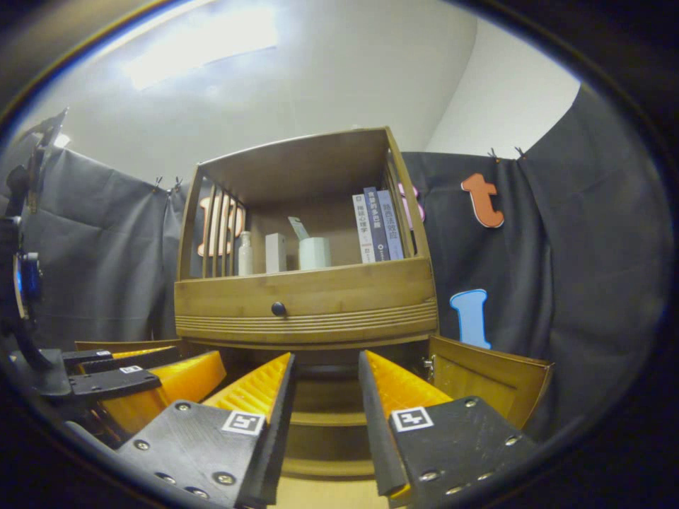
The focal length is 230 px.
Checking: how far is the spot at pixel (460, 337) from my camera right now? A rough figure will do.
27 inches
Find the distance between the spot at pixel (264, 333) and the camera. A rough figure will do.
15 inches
Estimate the distance between the camera and the spot at pixel (141, 216). A rough figure will do.
28 inches
I'd like to know which is nearer the camera: the spot at pixel (381, 144) or the spot at pixel (249, 120).
the spot at pixel (381, 144)
